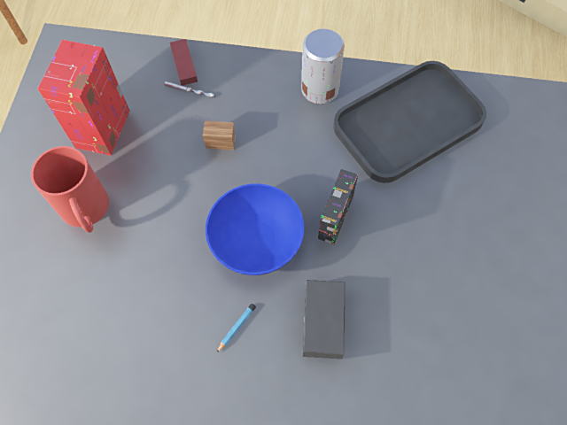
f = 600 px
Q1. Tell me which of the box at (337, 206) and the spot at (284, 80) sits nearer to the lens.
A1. the box at (337, 206)

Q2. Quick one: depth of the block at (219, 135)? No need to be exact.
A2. ~969 mm

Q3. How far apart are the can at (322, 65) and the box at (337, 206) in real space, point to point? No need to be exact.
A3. ~232 mm

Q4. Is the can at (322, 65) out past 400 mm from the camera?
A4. yep

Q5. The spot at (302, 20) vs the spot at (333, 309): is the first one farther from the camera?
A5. yep

